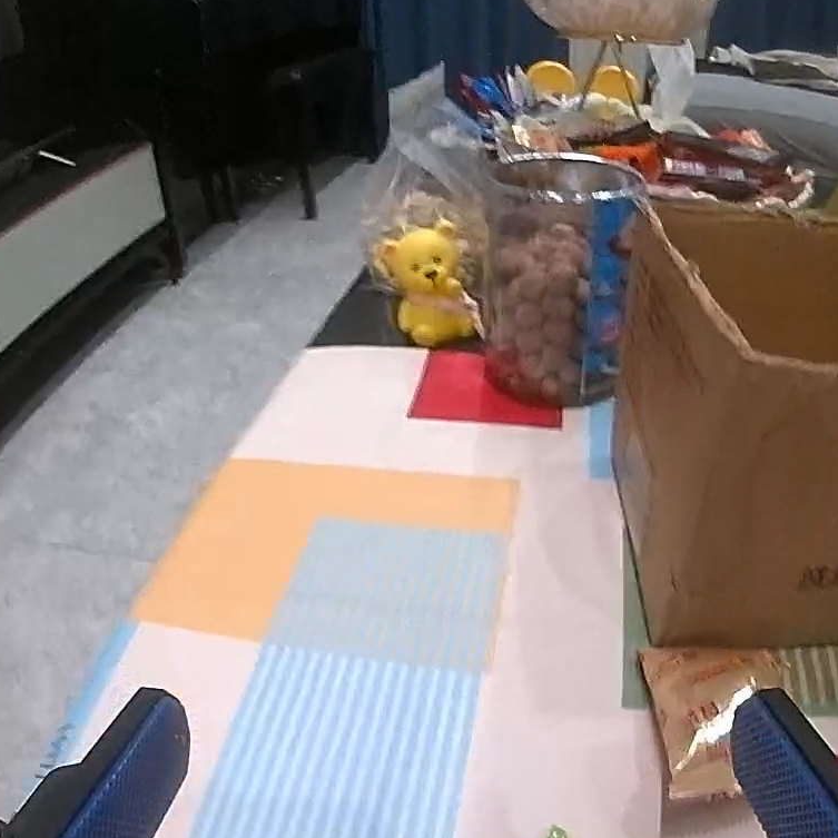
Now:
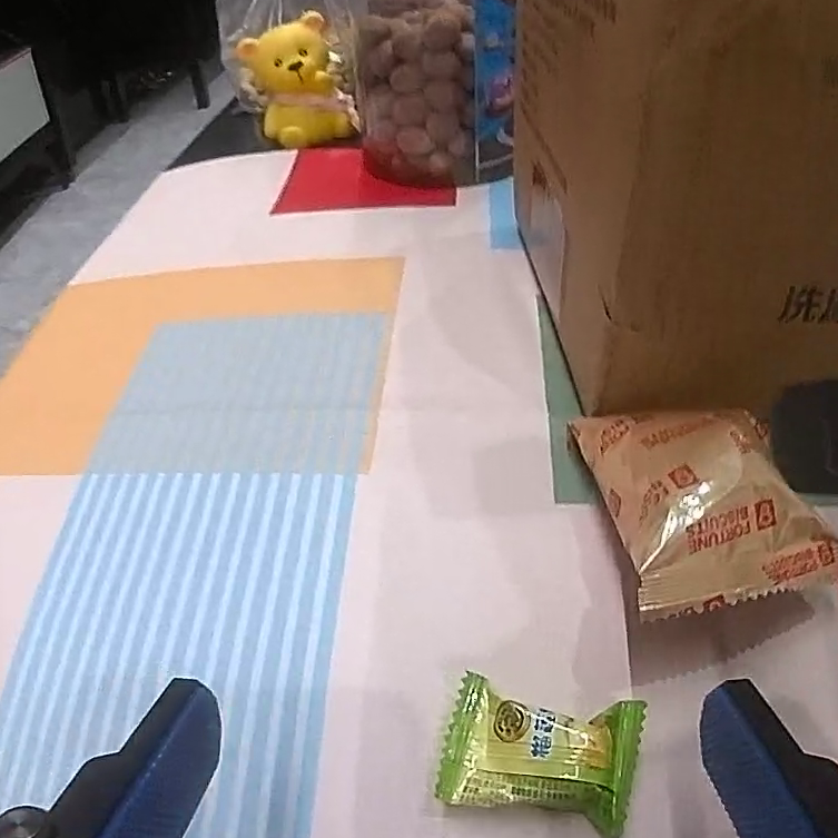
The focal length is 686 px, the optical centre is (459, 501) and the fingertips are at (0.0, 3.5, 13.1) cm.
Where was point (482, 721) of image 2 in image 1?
out of view
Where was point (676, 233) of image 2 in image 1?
[726, 540]
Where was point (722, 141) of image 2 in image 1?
[764, 486]
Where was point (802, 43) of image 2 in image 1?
[829, 421]
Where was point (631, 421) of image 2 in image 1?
[682, 657]
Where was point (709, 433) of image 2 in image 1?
[734, 676]
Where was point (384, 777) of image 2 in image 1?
out of view
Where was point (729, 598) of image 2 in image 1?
[730, 793]
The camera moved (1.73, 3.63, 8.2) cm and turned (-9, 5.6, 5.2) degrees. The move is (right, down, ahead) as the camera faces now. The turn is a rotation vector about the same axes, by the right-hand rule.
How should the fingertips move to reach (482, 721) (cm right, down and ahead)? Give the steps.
Same point in image 1: out of view, so can't triangulate
Depth by eye: about 15.0 cm
Right of the camera: about 0.5 cm
Down from the camera: about 5.0 cm
From the fingertips = (right, down, depth) - fingertips = (0.5, 5.0, 15.0) - (0.0, 3.5, 13.1) = (0.5, 1.5, 1.9) cm
Is that point where the fingertips would close? no
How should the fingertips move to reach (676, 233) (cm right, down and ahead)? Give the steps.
Same point in image 1: (726, 540)
Lens distortion: too large to triangulate
Depth by eye: about 15.6 cm
Right of the camera: about 5.4 cm
Down from the camera: about -6.7 cm
From the fingertips = (right, down, depth) - fingertips = (5.4, -6.7, 15.6) - (0.0, 3.5, 13.1) = (5.4, -10.2, 2.5) cm
Is that point where the fingertips would close? no
